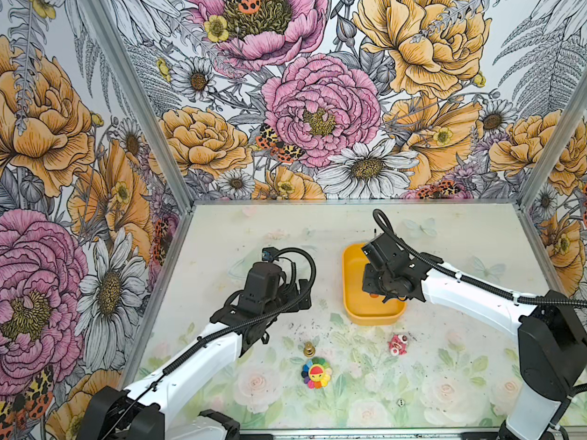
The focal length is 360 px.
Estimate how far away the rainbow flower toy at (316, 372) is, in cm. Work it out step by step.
Opposite edges: (316, 355), (316, 389)
Actual span ~ 7.8 cm
Span in the image = 389 - 355 = 34 px
Distance from the camera = focal length * actual span / span in the image = 360 * 7.8 / 34 = 82.6 cm
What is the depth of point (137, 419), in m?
0.409
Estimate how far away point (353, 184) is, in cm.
122.2
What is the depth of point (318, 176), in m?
1.197
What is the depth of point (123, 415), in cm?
42.1
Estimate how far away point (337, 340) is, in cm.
91.9
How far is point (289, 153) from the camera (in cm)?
112.7
